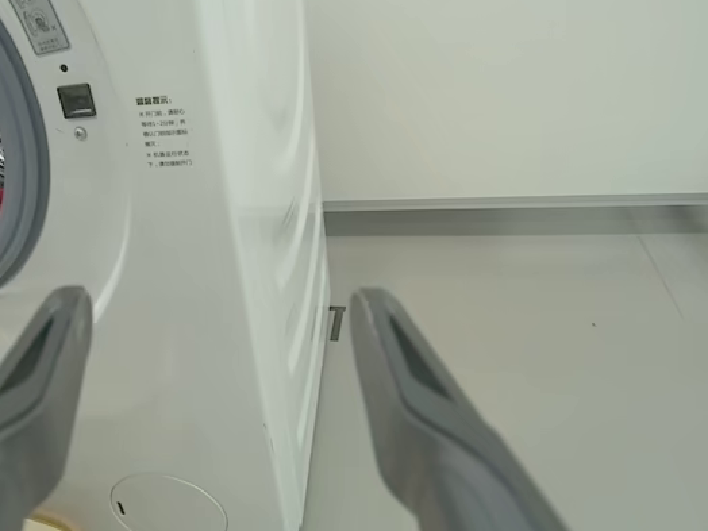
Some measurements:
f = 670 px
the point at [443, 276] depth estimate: 40.5 in
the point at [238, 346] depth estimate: 17.9 in
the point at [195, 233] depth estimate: 16.2 in
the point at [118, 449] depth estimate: 20.3 in
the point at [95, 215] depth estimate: 16.7 in
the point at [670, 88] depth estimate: 36.5 in
